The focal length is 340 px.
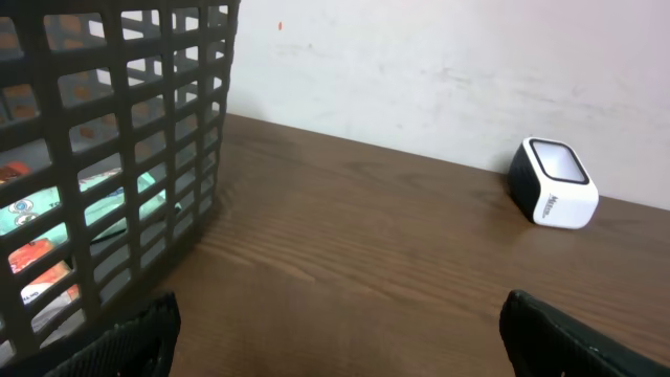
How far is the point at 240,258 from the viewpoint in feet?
1.08

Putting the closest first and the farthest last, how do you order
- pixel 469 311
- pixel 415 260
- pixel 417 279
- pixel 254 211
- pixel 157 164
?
pixel 157 164 < pixel 469 311 < pixel 417 279 < pixel 415 260 < pixel 254 211

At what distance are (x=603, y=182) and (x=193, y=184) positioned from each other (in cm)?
65.5

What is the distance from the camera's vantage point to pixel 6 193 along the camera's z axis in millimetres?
130

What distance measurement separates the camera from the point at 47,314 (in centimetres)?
17.9

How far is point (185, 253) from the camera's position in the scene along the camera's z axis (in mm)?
321

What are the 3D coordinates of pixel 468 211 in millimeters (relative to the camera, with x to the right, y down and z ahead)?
(183, 31, 475)

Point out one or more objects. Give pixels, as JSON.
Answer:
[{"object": "basket wall", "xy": [115, 157]}]

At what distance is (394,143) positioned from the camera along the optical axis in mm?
601

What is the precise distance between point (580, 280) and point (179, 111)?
0.44 m

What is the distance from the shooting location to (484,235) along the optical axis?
0.43 metres

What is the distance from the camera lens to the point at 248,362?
0.807 feet

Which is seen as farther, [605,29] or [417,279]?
[605,29]

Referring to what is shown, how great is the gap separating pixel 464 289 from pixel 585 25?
418 millimetres

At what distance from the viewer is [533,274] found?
38.2 cm

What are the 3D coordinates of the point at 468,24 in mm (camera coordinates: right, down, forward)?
(190, -239, 491)

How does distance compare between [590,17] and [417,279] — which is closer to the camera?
[417,279]

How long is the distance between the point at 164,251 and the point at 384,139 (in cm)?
41.9
